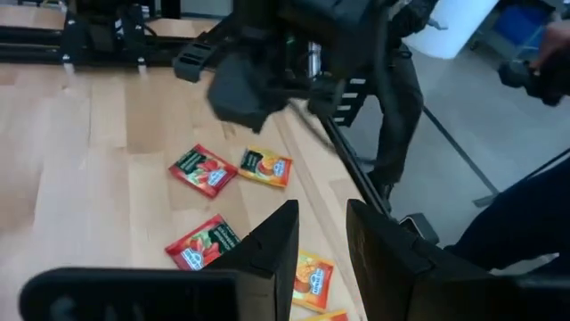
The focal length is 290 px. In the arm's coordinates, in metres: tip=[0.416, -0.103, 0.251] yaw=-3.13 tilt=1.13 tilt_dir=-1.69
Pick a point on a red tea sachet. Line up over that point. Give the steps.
Red tea sachet: at (200, 168)
Going straight down, the gripper lands: below the image
Gap right in the image: about -0.074 m
Gap up in the image: about 0.215 m
Image right, in the arm's axes = (cos(yaw), sin(yaw)) = (cos(-3.13), sin(-3.13)) = (-1.000, -0.012)
Image up, in the arm's axes = (-sin(yaw), cos(yaw)) = (0.012, -1.000)
Move = gap right * image right + gap up * image up = -0.074 * (-1.000, -0.012) + 0.215 * (0.012, -1.000) = (0.077, -0.214) m
Goal = tip + move = (0.416, -0.103) + (0.077, -0.214) = (0.493, -0.317) m
Distance to move = sqrt(0.077^2 + (-0.214)^2) = 0.227 m
Lined up to begin with (within 0.02 m)? 0.227 >= 0.02, so no
